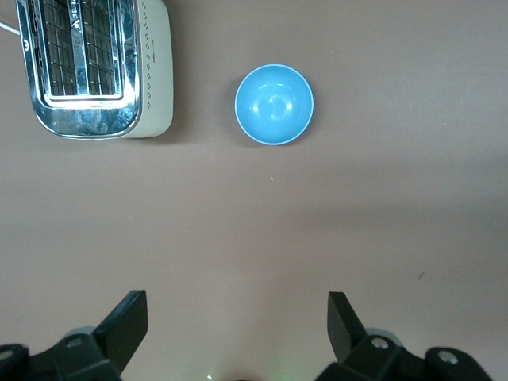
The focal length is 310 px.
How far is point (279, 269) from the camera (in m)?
0.634
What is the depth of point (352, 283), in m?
0.636
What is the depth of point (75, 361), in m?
0.097
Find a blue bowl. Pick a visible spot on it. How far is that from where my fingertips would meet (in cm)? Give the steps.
Where the fingertips would meet: at (237, 310), depth ≈ 16.4 cm
Blue bowl: at (274, 101), depth ≈ 56.4 cm
Ahead = object depth − fingertip depth = 56.4 − 16.4 = 40.0 cm
Right of the fingertips ≈ 4.3 cm
Down from the fingertips ≈ -23.2 cm
Total distance = √(ahead² + right² + down²) = √(40.0² + 4.3² + (-23.2)²) = 46.4 cm
